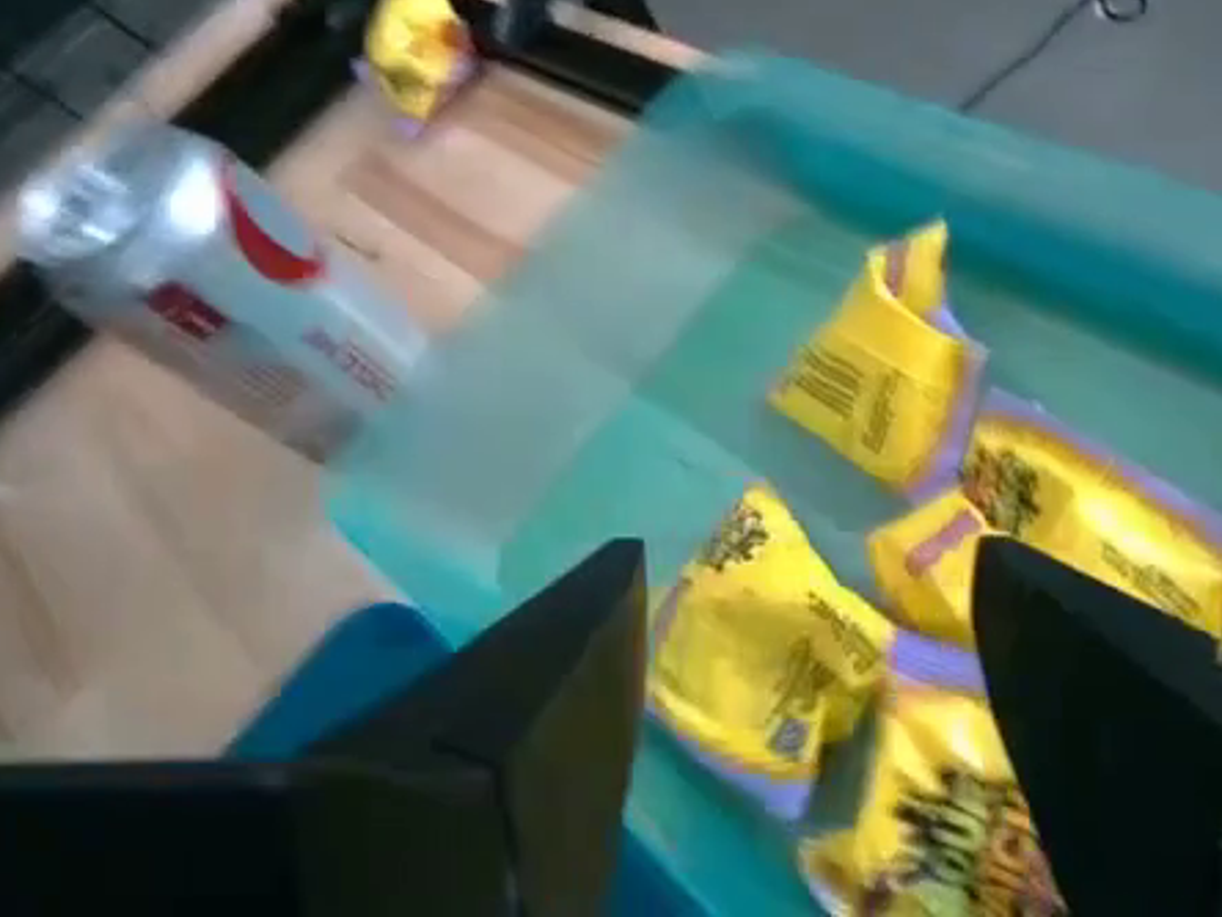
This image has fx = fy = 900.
To fit around the bright yellow candy packet at (766, 665), the fingers should spread 62 millimeters.
Going straight from the teal bin at (1220, 334) to the bright yellow candy packet at (766, 665) covers 149 millimeters.
Looking through the camera, the teal bin is about 236 millimeters away.
The camera is separated from the bright yellow candy packet at (766, 665) by 235 millimeters.
